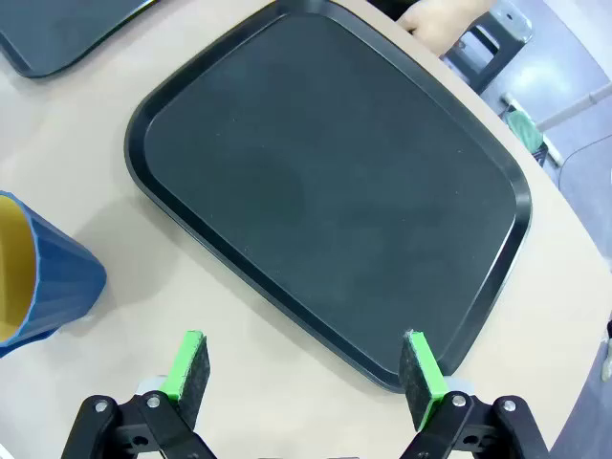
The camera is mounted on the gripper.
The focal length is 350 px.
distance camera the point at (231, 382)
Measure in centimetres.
roughly 24.3 centimetres
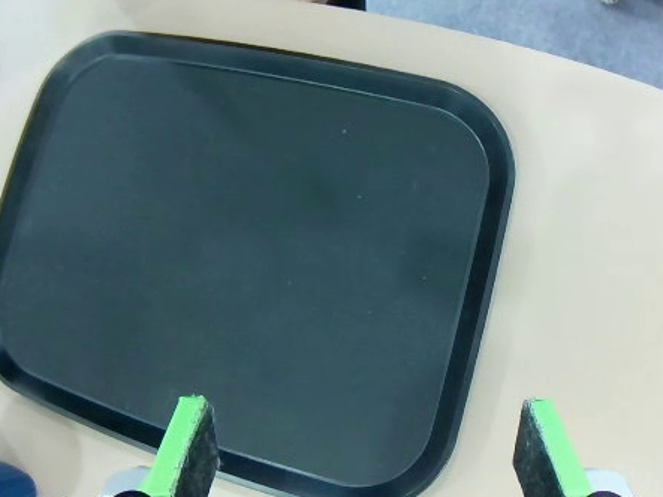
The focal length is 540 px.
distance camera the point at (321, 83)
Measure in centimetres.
roughly 34.4 centimetres
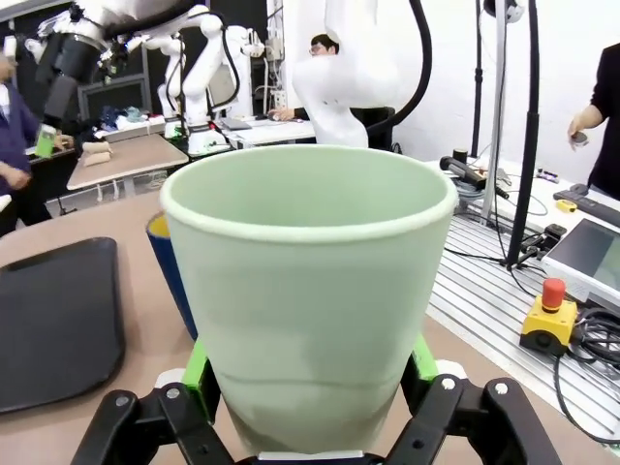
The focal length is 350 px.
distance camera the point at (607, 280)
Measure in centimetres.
roughly 47.3 centimetres
